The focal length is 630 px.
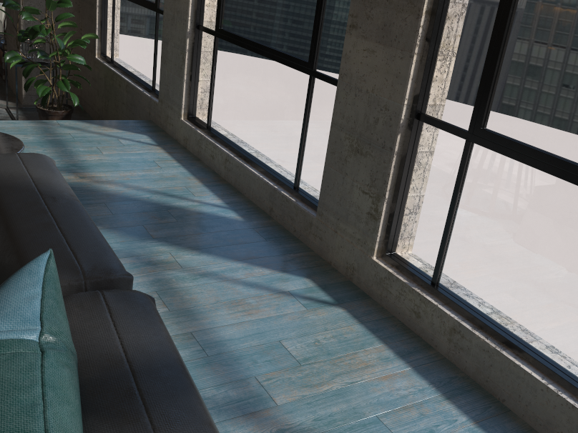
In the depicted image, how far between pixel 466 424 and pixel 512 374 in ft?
0.80

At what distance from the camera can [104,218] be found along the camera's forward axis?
3171mm

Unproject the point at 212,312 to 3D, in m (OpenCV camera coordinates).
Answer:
(-0.30, 0.38, 2.49)

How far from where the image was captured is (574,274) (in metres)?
1.98

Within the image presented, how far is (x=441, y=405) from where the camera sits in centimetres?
212

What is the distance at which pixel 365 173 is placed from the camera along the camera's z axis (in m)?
2.73

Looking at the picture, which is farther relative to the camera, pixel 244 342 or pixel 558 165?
pixel 244 342

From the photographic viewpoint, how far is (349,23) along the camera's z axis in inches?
108

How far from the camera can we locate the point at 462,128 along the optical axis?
2328 mm

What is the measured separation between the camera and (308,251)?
3129 millimetres

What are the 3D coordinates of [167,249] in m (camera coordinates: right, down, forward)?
(-0.56, 0.15, 2.94)

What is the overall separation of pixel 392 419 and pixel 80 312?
123 cm

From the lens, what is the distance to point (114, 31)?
5.88 m

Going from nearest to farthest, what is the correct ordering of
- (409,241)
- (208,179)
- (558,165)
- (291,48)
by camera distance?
(558,165) → (409,241) → (291,48) → (208,179)

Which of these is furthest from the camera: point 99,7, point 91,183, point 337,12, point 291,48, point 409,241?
point 99,7

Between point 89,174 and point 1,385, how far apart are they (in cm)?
307

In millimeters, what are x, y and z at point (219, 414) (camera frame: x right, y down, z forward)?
(-213, 605, 1948)

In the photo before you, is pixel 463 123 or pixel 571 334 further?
pixel 463 123

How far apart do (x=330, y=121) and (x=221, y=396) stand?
151 cm

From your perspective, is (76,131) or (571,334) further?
(76,131)

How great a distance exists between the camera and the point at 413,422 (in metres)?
2.03

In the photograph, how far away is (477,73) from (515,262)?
2.24 ft

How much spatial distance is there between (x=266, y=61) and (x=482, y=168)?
166 centimetres
